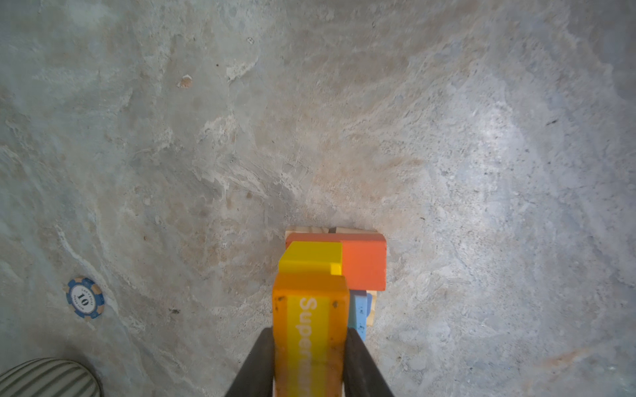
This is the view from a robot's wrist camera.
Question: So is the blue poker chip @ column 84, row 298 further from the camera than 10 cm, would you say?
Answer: Yes

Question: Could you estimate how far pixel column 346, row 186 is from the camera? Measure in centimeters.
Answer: 15.4

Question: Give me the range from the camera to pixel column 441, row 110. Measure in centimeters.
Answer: 13.6

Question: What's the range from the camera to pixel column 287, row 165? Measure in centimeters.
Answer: 15.8

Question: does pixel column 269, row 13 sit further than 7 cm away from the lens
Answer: Yes

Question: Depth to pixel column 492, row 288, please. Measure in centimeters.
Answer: 15.0

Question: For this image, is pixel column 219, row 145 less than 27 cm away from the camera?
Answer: Yes

